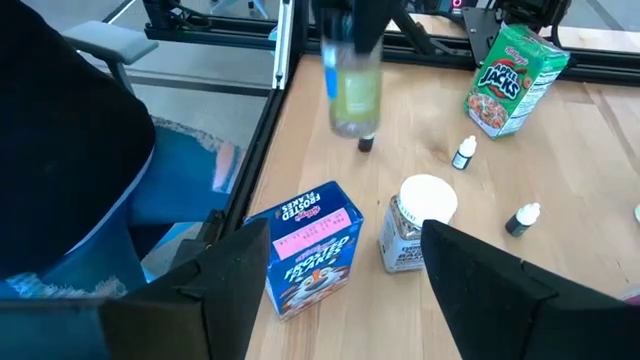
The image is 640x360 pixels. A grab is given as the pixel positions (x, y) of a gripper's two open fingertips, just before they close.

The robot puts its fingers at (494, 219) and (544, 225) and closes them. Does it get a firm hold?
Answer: Yes

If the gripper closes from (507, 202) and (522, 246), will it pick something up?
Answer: Yes

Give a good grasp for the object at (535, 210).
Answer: [[503, 211], [536, 236]]

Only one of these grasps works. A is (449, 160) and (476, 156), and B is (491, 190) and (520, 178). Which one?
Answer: A

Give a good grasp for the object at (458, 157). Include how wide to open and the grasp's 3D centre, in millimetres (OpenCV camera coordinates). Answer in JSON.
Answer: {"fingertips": [[447, 160], [477, 154]], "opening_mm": 42, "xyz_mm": [180, -27, 404]}

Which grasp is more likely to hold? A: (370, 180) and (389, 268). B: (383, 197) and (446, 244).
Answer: B

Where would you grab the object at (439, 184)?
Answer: [[402, 177], [426, 263]]

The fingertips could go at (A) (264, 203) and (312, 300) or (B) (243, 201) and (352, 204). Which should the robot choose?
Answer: A

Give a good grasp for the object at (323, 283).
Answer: [[255, 233], [372, 236]]

